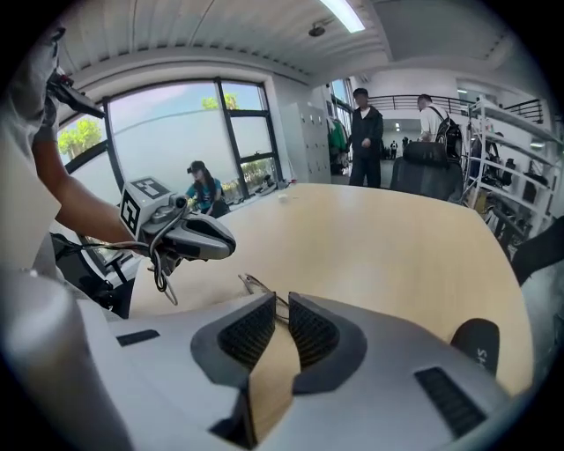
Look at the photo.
Input: Find the depth of the spot at pixel (342, 152). Measure in m. Just the number.
Output: 3.12
Input: Find the depth of the spot at pixel (166, 177). Measure in m. Just the number.
Output: 1.45
Input: Find the depth of the spot at pixel (241, 290). Measure in m. Just the number.
Output: 0.23
Input: Find the depth of the spot at pixel (325, 148). Measure in m. Just the number.
Output: 2.45
Input: Find the depth of the spot at pixel (266, 118). Measure in m. Just the number.
Output: 2.19
Input: Find the depth of the spot at pixel (348, 156). Measure in m. Just the number.
Output: 3.42
Input: distance from the spot at pixel (325, 148) to the spot at pixel (348, 156)? Measure in m. Just the number.
Output: 1.52
Input: What's the distance to the spot at pixel (240, 160) from the camera position? Measure in m. Just the number.
Output: 2.12
